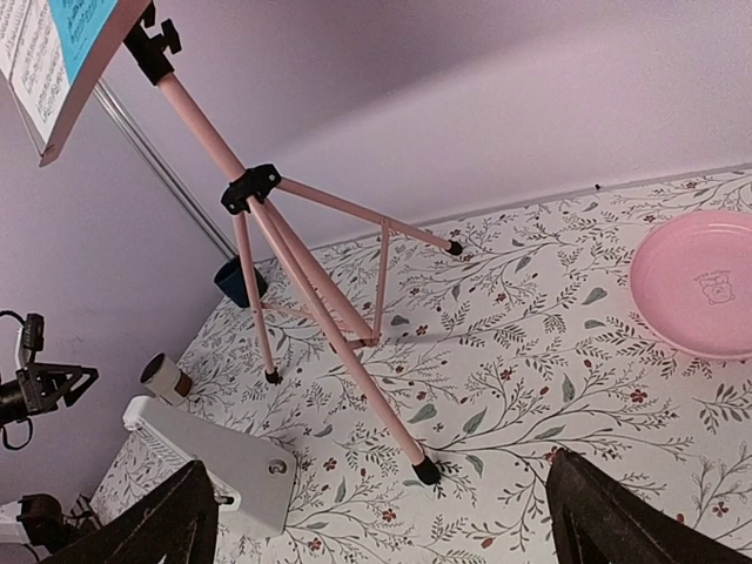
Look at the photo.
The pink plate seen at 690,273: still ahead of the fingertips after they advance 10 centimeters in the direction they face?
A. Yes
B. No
A
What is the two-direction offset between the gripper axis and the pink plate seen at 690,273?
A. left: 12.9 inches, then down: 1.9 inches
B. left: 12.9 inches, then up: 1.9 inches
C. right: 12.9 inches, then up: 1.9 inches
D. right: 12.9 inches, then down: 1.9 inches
D
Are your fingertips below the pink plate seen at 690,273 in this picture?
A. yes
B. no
A
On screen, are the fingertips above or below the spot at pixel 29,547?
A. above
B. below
A
